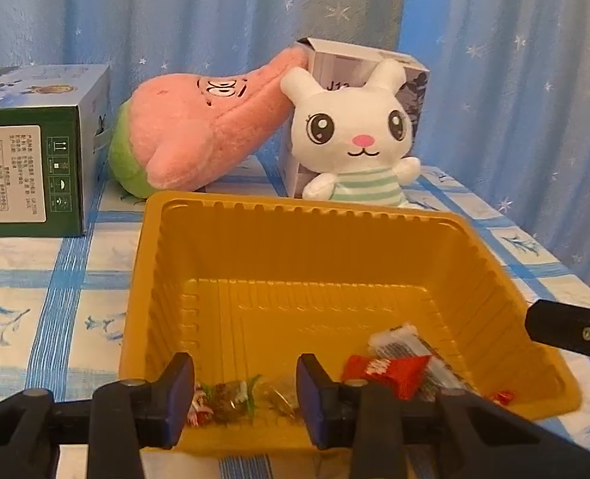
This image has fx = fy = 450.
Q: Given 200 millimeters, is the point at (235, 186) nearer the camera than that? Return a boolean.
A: false
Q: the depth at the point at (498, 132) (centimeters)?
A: 71.6 centimeters
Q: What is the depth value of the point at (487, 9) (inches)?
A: 24.8 inches
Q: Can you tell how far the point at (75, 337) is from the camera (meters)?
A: 0.281 meters
